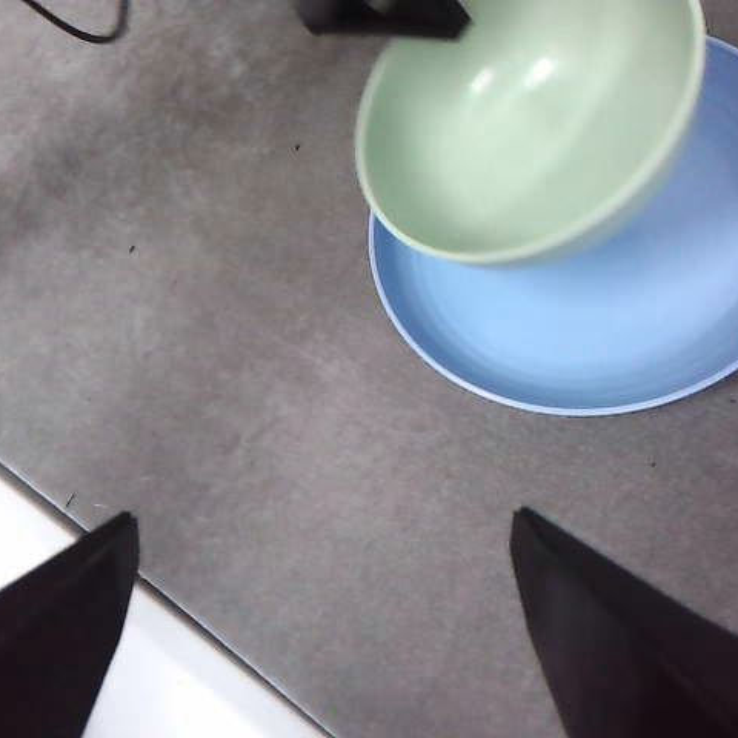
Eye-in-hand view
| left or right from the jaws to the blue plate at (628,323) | right |
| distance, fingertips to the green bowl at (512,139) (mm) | 259 |
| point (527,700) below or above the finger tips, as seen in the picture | below |
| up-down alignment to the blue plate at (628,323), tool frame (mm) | down 26 |
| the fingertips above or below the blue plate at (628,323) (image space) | below |
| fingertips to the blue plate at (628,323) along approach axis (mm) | 204 |
